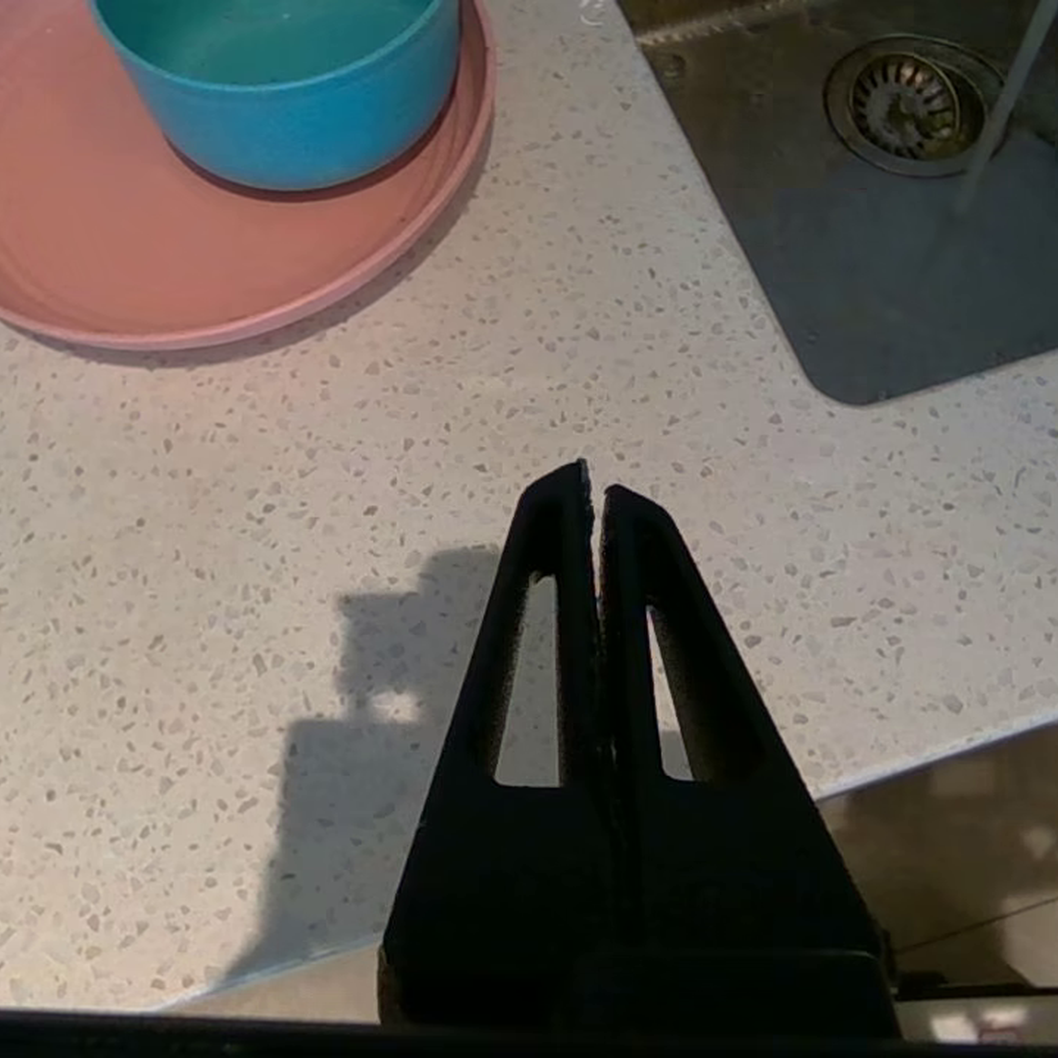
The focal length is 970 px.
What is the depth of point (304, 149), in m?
0.298
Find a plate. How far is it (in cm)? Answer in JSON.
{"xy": [128, 254], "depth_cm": 31.7}
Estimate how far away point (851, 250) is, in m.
0.307
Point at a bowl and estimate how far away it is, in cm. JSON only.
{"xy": [291, 85], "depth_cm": 27.7}
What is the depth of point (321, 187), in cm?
32.0
